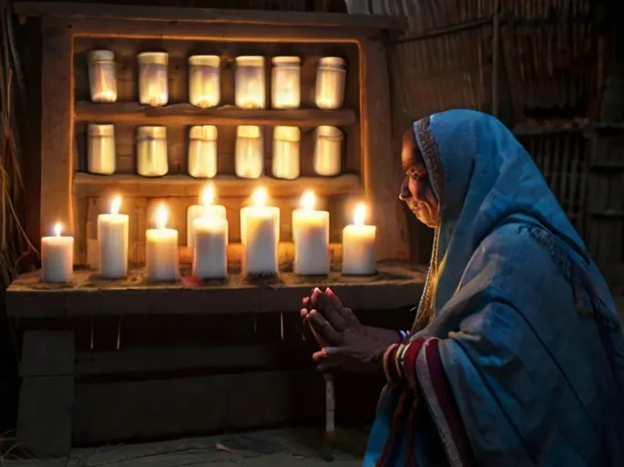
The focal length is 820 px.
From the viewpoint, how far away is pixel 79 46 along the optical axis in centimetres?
326

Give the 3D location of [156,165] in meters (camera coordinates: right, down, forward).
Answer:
(-0.62, -0.27, 3.29)

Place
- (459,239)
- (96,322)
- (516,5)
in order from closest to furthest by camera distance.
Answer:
(459,239), (96,322), (516,5)

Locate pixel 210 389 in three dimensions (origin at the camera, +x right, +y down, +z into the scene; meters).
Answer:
(-0.38, 0.58, 3.06)

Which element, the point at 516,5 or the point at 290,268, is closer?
the point at 290,268

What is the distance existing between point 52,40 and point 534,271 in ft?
7.24

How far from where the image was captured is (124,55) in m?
3.30

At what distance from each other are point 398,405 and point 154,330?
54.2 inches

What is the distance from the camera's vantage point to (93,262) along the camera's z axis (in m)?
3.23

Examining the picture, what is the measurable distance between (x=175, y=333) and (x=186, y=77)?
1.05 metres

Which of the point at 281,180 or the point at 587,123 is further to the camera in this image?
the point at 587,123

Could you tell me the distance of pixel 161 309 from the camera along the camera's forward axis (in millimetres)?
2832

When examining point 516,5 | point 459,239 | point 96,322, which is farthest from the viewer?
point 516,5

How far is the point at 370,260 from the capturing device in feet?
10.0

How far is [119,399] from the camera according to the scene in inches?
118

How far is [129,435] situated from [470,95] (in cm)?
315

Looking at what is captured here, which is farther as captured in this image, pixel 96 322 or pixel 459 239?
pixel 96 322

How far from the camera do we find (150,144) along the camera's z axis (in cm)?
328

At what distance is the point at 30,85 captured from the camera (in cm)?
340

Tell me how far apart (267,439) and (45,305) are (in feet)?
3.10

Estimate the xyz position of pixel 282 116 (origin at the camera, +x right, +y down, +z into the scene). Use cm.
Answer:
(-12, -48, 335)

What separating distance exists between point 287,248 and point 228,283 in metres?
0.53

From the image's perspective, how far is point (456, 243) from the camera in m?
1.87
